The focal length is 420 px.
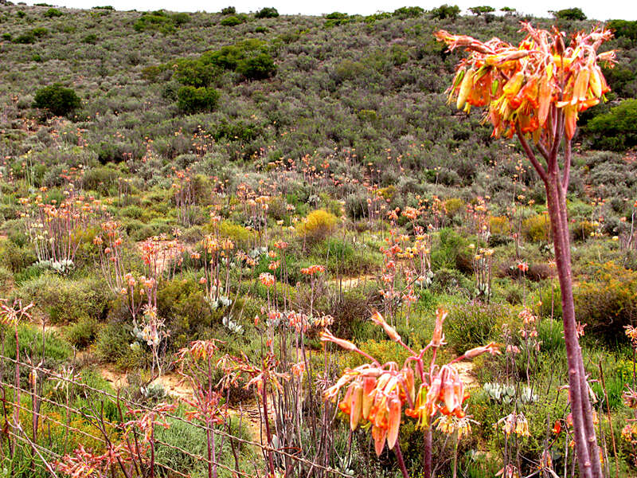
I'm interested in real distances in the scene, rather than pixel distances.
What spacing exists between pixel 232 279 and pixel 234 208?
347 centimetres

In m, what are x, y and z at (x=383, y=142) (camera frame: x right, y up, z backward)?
(2.21, 3.29, -14.22)

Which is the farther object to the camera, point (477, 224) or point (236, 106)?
point (236, 106)

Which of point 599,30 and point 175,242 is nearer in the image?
point 599,30

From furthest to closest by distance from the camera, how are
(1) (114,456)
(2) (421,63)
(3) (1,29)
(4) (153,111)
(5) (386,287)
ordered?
(3) (1,29), (2) (421,63), (4) (153,111), (5) (386,287), (1) (114,456)

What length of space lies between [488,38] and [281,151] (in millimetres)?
13353

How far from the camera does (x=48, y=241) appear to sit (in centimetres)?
603

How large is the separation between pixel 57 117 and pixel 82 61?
31.2 feet

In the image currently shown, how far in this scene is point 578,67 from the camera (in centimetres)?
82

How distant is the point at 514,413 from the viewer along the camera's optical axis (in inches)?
75.0

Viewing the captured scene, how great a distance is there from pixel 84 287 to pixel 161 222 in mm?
3491

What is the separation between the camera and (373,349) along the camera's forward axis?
334cm

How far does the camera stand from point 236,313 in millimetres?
4688

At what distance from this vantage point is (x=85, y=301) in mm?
4836

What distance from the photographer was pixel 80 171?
10.9 meters

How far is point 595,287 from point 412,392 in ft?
14.3

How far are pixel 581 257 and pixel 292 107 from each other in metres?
12.9

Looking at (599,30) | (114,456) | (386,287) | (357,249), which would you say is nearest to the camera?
(599,30)

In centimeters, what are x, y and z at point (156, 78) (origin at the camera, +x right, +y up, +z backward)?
(-817, 809, -2109)

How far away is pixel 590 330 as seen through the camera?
4098 mm

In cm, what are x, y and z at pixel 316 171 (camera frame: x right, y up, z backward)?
(-6, 196, -1220)

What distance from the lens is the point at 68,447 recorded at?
7.78 feet

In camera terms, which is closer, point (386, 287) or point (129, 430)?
point (129, 430)
